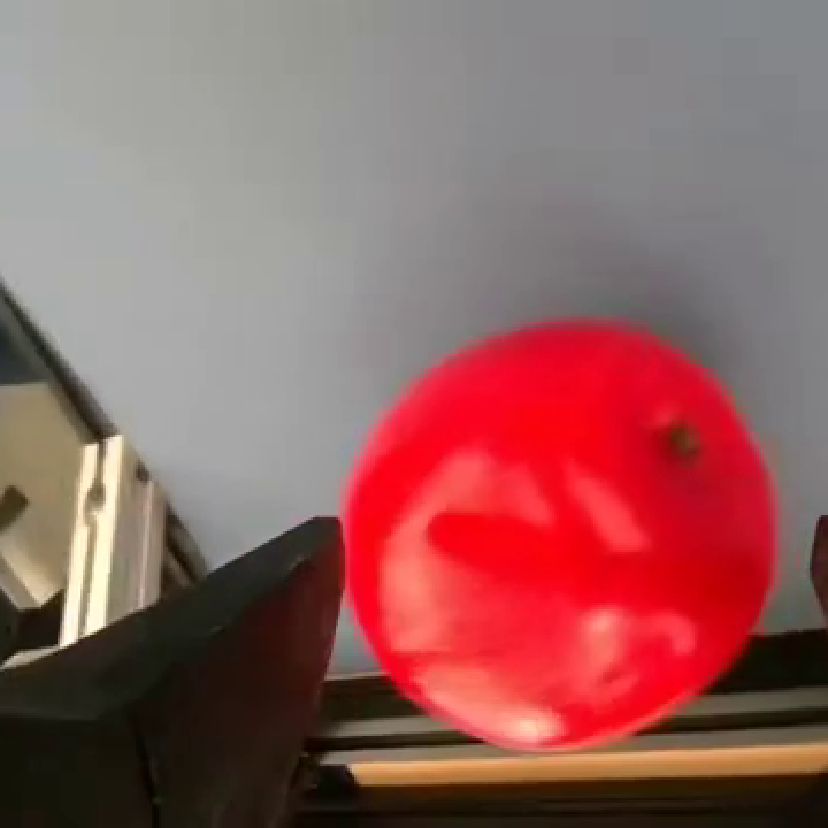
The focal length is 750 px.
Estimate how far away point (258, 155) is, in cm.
17.8
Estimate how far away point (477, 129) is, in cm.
15.9
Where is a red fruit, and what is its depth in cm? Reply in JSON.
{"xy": [560, 504], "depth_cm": 12.3}
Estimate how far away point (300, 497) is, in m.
0.23
